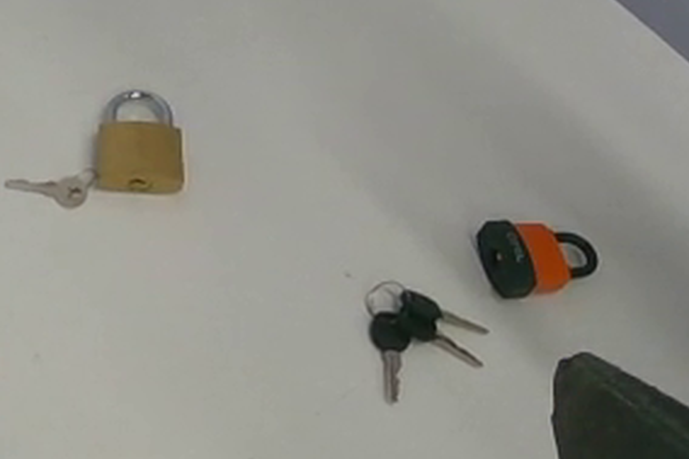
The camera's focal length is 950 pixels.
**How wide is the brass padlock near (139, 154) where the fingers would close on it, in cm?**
4.6 cm

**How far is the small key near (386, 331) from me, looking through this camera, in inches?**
20.1 in

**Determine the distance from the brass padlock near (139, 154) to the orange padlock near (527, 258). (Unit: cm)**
22.7 cm

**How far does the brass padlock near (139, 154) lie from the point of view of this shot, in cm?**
53.0 cm

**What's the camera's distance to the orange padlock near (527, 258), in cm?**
53.7 cm

